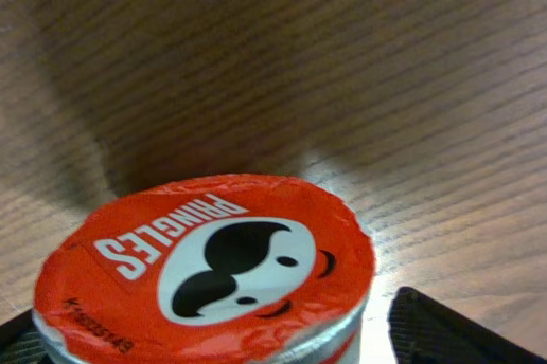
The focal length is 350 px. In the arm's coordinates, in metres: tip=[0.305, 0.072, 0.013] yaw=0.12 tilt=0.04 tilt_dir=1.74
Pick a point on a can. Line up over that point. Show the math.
Can: pixel (203, 286)
Going straight down, the gripper lands at: (234, 258)
Offset right in the picture ≈ -0.005 m
Offset up in the picture ≈ 0.030 m (measured parallel to the ground, though from here the point appears below the landing spot)
Picture right, in the arm's axes = (cos(yaw), sin(yaw)) = (cos(0.12), sin(0.12)) = (0.993, 0.120)
Picture up, in the arm's axes = (-sin(yaw), cos(yaw)) = (-0.120, 0.993)
Move = offset right · picture right + offset up · picture up = -0.005 · (0.993, 0.120) + 0.030 · (-0.120, 0.993) = (-0.009, 0.029) m
New position = tip + move = (0.305, 0.072) + (-0.009, 0.029) = (0.296, 0.101) m
Length of the move = √((-0.009)² + 0.029²) = 0.030 m
Lined up before the move (within 0.02 m)? 0.030 ≥ 0.02, so no
